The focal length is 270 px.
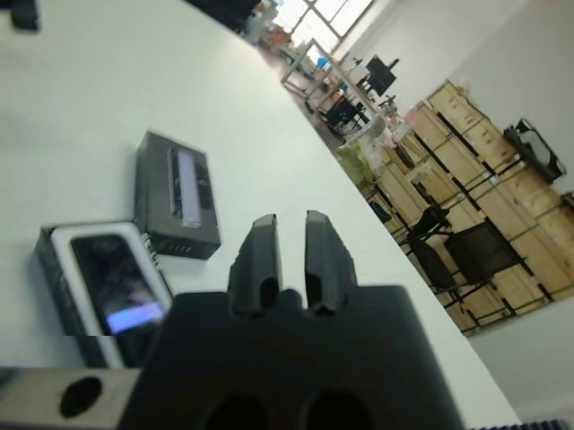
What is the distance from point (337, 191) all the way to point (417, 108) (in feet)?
9.578

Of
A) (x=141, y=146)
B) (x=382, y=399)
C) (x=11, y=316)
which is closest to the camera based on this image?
(x=382, y=399)

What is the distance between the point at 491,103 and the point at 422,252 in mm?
1785

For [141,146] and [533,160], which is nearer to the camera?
[141,146]

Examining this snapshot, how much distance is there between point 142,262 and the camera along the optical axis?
15.7 centimetres

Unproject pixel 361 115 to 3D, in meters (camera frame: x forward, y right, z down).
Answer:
(4.198, 1.031, -1.815)

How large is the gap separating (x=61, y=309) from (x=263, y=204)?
0.222m

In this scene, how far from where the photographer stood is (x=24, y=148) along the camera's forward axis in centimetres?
16.8

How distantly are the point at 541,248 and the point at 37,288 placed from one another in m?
2.822

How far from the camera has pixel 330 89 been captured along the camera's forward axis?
4.528m

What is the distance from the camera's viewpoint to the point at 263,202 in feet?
1.076

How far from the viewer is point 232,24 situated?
190.8 centimetres

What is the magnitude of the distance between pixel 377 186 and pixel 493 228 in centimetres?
103.7

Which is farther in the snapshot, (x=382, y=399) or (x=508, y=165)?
(x=508, y=165)

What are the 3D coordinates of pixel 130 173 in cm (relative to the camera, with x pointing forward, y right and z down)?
(21.6, -13.5, -4.6)

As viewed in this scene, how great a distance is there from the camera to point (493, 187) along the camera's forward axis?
7.437 feet

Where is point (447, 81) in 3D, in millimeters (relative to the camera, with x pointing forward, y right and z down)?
(2751, 1566, -1551)

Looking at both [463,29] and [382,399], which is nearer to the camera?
[382,399]

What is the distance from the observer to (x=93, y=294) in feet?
0.428

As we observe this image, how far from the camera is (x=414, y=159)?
9.367 ft

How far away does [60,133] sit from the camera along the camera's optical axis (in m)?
0.193

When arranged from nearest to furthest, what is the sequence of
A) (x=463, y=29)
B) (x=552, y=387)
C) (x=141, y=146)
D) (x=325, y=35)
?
(x=141, y=146) → (x=552, y=387) → (x=463, y=29) → (x=325, y=35)

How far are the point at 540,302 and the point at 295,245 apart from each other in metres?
2.621
